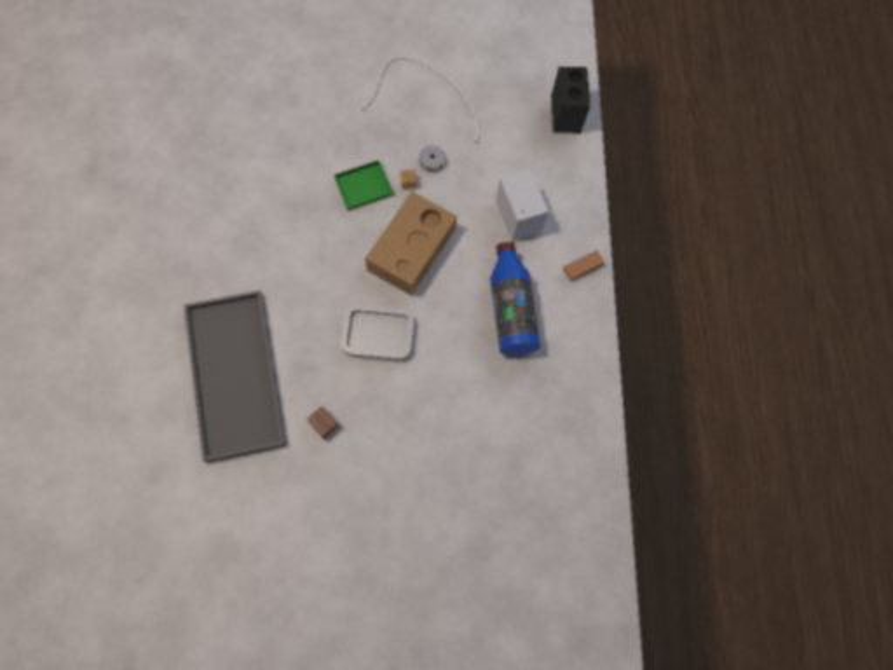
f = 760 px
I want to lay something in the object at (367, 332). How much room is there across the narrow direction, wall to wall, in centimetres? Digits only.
6.1
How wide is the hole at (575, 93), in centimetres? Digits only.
2.4
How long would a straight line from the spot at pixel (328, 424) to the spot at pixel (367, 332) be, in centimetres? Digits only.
15.3
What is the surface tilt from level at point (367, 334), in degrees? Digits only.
0
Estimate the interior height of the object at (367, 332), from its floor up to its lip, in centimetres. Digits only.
1.2
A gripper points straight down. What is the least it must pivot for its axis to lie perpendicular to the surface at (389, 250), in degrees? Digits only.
0
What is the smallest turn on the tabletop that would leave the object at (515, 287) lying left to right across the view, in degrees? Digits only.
84
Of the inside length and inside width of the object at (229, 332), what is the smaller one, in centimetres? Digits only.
10.4
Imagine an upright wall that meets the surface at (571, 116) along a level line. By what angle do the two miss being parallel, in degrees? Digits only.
0
